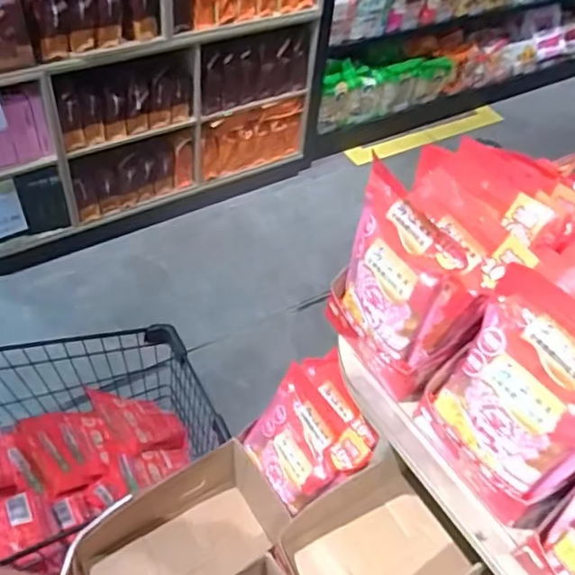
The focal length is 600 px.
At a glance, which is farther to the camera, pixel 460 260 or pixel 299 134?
pixel 299 134

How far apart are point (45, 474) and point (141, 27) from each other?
1.298m

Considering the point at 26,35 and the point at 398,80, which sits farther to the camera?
the point at 398,80

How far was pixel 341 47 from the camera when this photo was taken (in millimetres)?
2457

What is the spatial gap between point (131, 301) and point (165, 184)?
1.564ft

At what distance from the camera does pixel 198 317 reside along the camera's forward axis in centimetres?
201.4

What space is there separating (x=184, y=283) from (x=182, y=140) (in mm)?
515

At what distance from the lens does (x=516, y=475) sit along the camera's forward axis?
1.886 feet

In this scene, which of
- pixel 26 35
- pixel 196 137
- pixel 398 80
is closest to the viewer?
pixel 26 35

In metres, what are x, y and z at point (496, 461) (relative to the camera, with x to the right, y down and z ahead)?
(0.202, 0.169, 0.583)

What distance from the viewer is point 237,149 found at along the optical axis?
2308mm

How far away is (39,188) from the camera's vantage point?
6.237 feet

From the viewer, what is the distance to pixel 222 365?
6.264ft

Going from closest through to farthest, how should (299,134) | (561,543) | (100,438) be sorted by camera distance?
1. (561,543)
2. (100,438)
3. (299,134)

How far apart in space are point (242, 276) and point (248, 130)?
57.5cm

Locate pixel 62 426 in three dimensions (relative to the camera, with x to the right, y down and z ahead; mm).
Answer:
(-429, 266, 1147)

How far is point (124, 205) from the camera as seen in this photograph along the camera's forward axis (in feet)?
6.993

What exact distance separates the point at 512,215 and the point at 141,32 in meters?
1.490

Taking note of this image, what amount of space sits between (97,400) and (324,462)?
0.568 metres

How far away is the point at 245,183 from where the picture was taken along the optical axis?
240.1 centimetres

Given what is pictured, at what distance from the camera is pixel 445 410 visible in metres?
0.617

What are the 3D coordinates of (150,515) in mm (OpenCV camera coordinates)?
(-194, 324, 853)
